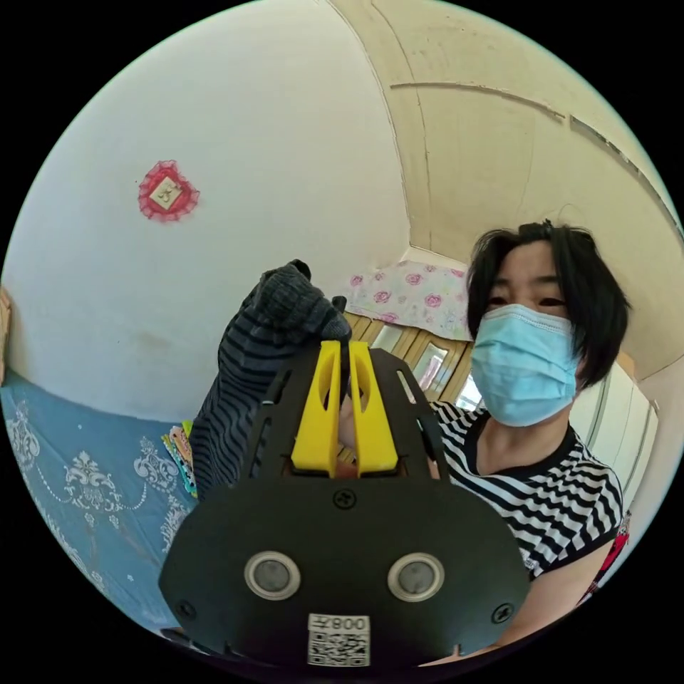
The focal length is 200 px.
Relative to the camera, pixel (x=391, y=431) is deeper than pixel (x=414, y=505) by 27 mm.
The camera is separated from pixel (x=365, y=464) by 62 mm.
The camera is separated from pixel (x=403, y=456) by 64 mm.
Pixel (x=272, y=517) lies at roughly 42 mm from the camera.
